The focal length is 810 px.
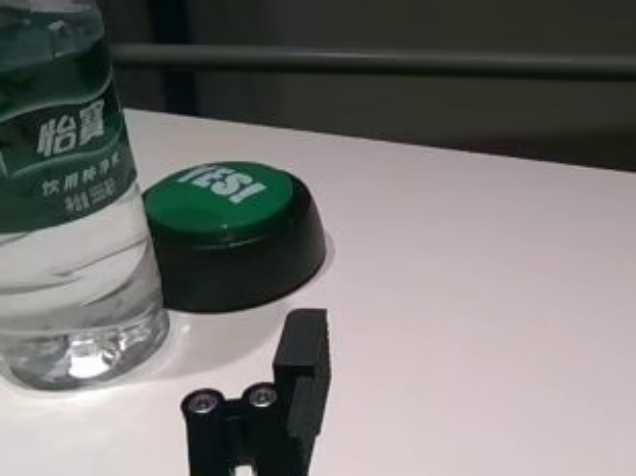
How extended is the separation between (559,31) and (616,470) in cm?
71.1

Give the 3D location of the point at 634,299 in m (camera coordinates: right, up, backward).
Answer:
(0.136, -0.027, -0.331)

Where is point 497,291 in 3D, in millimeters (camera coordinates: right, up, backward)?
(79, -23, -346)

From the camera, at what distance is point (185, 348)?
332 millimetres

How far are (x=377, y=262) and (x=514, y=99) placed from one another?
0.625 meters

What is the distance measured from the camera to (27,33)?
0.253 meters

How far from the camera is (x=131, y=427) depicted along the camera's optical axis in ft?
0.971

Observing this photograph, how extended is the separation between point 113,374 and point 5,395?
1.57 inches

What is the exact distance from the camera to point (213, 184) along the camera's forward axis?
0.362 m

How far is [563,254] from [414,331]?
0.090 metres

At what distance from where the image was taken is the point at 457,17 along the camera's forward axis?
0.899 m

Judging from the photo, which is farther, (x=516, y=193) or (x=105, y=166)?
(x=516, y=193)

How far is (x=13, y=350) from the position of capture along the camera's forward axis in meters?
0.310

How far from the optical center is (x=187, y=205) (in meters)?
0.354

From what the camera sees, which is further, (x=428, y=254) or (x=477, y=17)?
(x=477, y=17)

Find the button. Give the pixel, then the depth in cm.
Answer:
(232, 233), 33.9 cm

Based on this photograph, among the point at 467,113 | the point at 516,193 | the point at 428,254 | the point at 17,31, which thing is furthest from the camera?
the point at 467,113

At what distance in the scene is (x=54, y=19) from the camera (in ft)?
0.838
